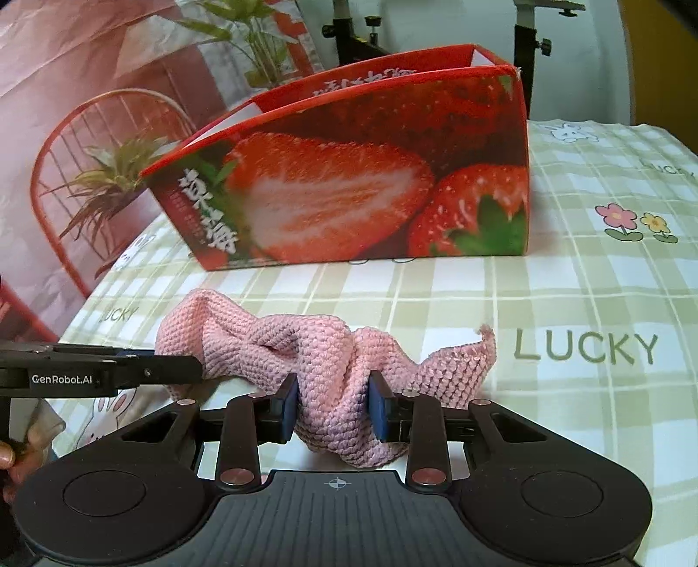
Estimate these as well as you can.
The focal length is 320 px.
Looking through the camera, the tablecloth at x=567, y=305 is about sixteen centimetres away.
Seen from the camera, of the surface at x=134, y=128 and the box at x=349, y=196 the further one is the surface at x=134, y=128.
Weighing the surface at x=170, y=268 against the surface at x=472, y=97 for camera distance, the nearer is the surface at x=472, y=97.
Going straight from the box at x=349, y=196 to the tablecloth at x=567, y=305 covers sixteen centimetres.
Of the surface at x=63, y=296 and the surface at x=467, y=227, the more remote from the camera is the surface at x=63, y=296.
